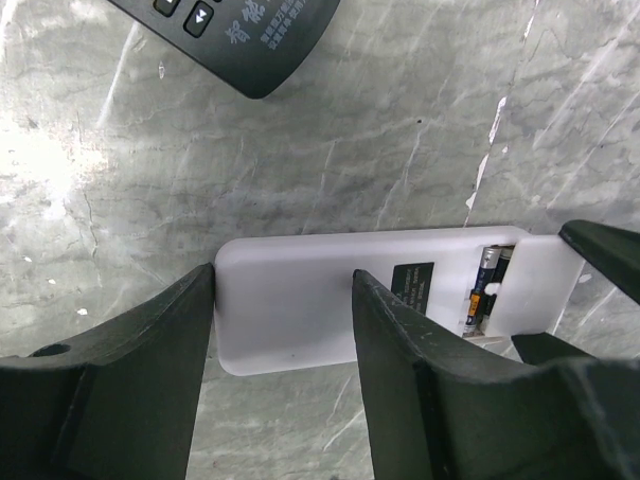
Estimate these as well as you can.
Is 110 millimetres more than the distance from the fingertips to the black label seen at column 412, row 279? Yes
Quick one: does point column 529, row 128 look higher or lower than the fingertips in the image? Higher
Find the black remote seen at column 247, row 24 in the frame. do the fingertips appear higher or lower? Lower
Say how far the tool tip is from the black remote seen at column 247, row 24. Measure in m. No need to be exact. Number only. 0.08
